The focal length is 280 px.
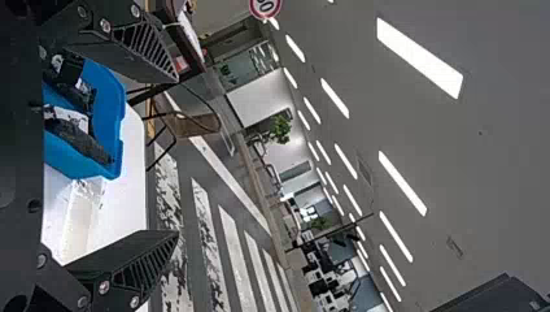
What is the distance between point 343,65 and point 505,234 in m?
3.349

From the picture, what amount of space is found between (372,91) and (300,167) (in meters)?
5.849

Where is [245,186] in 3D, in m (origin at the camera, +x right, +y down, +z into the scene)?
(-0.808, 0.764, 6.790)

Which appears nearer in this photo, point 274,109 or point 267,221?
point 267,221

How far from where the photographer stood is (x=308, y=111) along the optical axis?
8.537 m

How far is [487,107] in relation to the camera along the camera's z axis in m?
2.239

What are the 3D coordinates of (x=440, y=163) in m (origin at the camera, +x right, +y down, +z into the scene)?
(1.880, 0.098, 3.271)

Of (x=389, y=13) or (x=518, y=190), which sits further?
(x=389, y=13)

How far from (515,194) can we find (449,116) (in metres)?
0.872

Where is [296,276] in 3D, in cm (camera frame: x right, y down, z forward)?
(43.5, 310.9, 719.5)

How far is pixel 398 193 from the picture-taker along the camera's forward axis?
5.001m

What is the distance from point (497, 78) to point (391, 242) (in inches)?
214.61

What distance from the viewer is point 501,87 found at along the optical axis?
6.680 ft

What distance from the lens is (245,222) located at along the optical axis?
16.652 feet

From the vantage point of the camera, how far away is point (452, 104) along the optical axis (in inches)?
103.94

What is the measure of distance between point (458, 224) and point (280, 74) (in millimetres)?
7243

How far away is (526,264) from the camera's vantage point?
2.595 meters

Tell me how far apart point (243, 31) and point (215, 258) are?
8061mm

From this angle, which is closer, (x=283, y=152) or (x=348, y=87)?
(x=348, y=87)

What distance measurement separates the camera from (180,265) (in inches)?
89.76

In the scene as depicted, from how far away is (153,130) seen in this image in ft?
10.008

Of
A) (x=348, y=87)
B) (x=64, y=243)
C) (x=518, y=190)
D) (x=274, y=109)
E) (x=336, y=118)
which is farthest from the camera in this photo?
(x=274, y=109)

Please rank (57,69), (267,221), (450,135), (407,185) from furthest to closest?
(267,221) → (407,185) → (450,135) → (57,69)
